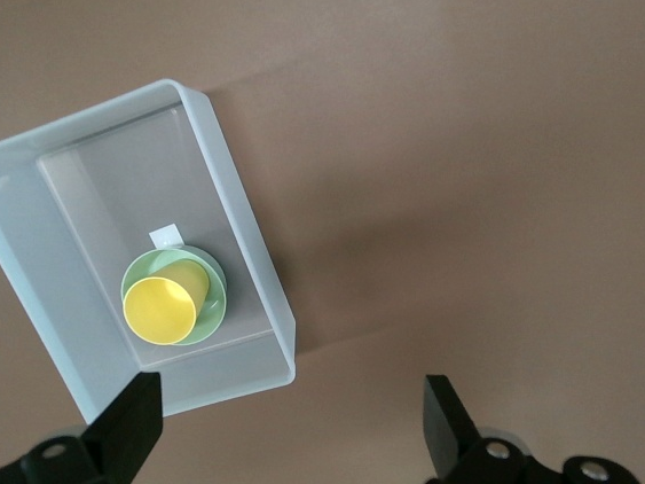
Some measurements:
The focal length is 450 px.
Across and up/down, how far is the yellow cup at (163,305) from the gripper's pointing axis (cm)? 15.5 centimetres to the left, 5.8 centimetres down.
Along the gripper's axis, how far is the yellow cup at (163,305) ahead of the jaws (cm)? 28.8 centimetres.
